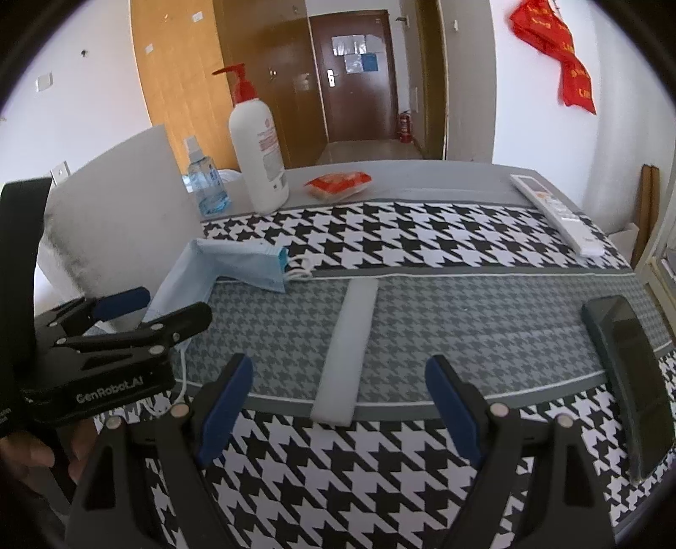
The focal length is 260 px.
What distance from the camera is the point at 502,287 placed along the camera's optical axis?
179 millimetres

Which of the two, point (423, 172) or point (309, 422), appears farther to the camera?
point (423, 172)

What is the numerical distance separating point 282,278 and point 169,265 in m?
0.150

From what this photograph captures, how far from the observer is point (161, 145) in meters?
0.195

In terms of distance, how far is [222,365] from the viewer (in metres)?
0.165

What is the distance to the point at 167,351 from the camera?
0.093 meters

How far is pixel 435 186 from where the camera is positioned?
1.040ft

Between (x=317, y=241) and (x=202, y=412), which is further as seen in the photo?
(x=317, y=241)

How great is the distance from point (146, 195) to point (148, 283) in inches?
3.53

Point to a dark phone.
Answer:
(629,380)

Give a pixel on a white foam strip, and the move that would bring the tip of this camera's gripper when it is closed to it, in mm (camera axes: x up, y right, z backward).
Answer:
[348, 351], offset (-2, 5, -23)

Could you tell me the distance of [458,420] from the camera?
7.3cm

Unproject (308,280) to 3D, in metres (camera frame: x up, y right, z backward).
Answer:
(0.006, -0.025, -0.215)

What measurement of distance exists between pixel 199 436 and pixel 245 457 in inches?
3.05

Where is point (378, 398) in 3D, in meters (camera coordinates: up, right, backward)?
(-0.063, 0.023, -0.137)

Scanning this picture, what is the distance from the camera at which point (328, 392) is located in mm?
135

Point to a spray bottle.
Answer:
(205, 178)

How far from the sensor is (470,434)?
2.50 inches

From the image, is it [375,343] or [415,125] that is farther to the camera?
[415,125]

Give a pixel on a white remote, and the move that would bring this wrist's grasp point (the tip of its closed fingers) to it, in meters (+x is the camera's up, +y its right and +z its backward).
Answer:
(553, 213), offset (0.124, 0.255, -0.090)

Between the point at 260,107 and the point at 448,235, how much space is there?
0.251 m
